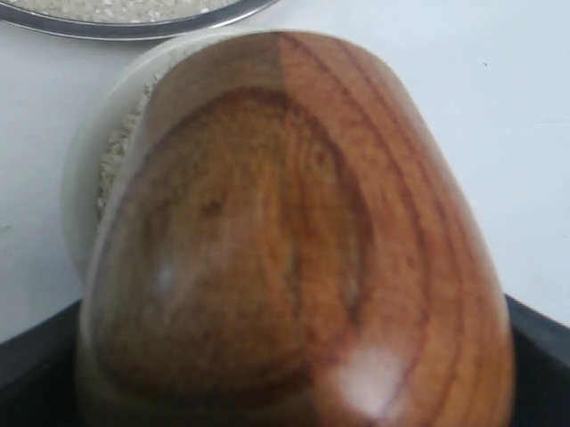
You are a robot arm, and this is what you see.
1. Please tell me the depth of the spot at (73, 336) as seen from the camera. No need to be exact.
3 inches or so.
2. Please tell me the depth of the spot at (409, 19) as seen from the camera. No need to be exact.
9 inches or so.
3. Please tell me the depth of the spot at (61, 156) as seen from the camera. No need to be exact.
8 inches or so.
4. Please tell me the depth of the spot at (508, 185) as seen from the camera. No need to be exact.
9 inches or so.
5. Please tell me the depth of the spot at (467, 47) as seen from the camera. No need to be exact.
9 inches or so.
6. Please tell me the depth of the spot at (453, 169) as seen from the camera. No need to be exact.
9 inches or so.
